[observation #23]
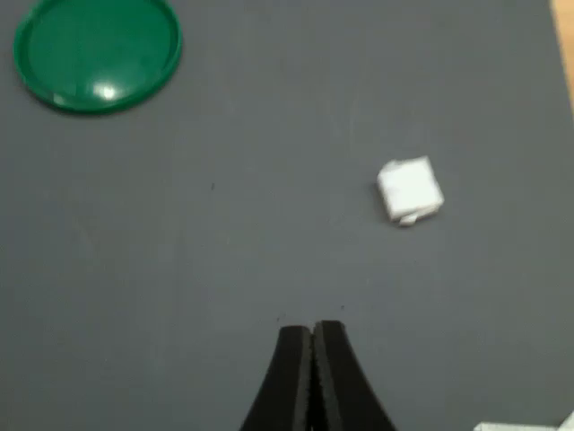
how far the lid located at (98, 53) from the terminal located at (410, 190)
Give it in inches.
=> The lid located at (98, 53) and the terminal located at (410, 190) sit about 7.0 inches from each other.
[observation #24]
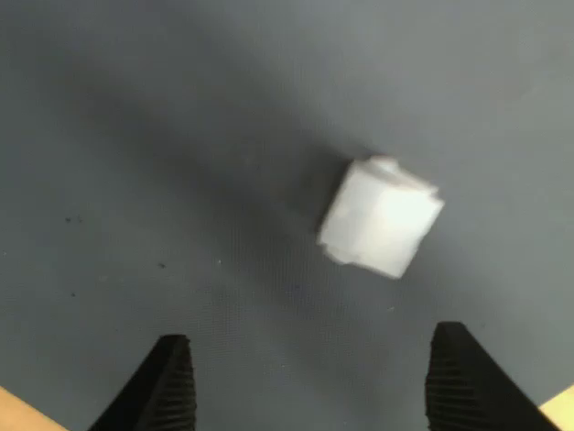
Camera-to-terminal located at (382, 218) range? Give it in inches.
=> The terminal located at (382, 218) sits 5.8 inches from the camera.
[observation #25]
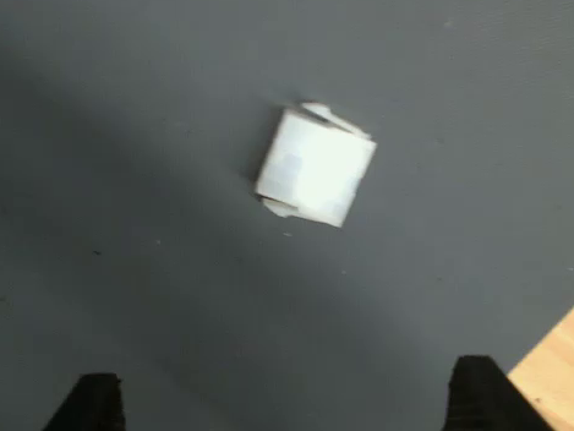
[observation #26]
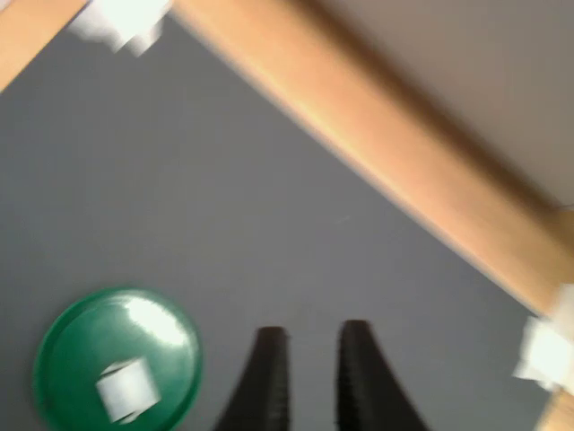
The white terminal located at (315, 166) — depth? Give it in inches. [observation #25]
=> From the look of it, the white terminal located at (315, 166) is 7.7 inches from the camera.
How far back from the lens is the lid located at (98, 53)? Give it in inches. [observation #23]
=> The lid located at (98, 53) is at a depth of 11.5 inches.
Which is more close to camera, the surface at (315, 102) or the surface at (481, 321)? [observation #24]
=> The nearer to the camera, of the surface at (315, 102) and the surface at (481, 321), is the surface at (315, 102).
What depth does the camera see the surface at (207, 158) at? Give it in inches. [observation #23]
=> The distance between the lens and the surface at (207, 158) is 10.7 inches.
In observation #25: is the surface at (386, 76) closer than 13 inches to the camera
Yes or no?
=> Yes
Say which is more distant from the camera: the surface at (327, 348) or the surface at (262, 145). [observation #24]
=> Seen from the camera, of the surface at (327, 348) and the surface at (262, 145) the further one is the surface at (327, 348).
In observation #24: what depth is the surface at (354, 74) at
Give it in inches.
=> The surface at (354, 74) lies at roughly 5.6 inches from the camera.
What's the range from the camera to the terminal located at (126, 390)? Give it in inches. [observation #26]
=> From the look of it, the terminal located at (126, 390) is 11.3 inches from the camera.
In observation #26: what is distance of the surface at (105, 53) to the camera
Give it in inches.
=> In camera coordinates, the surface at (105, 53) has a depth of 12.7 inches.
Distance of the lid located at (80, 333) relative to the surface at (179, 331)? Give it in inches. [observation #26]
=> Going straight from the surface at (179, 331) to the lid located at (80, 333) covers 2.1 inches.
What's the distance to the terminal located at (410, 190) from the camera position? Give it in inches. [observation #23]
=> The terminal located at (410, 190) is at a depth of 10.0 inches.
